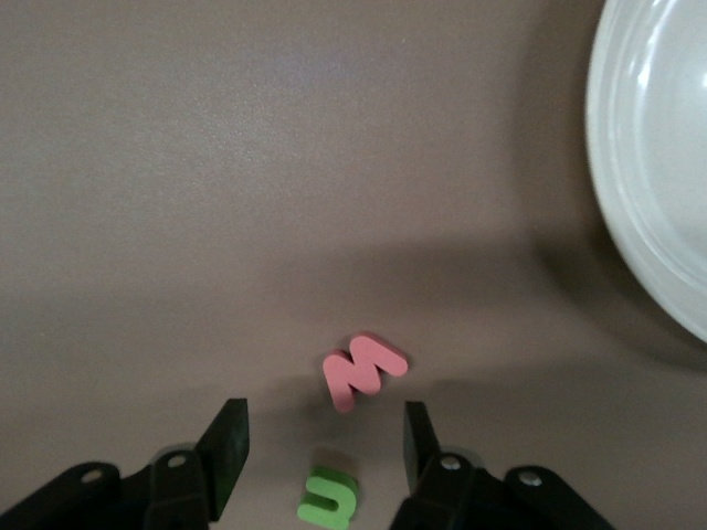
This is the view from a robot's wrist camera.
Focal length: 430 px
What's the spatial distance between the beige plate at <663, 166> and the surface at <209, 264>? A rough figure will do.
0.18 meters
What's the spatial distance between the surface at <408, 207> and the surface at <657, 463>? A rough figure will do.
0.15 meters
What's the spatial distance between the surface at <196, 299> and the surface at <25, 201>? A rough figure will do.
0.09 meters
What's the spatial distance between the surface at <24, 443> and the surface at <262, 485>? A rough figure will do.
0.12 meters
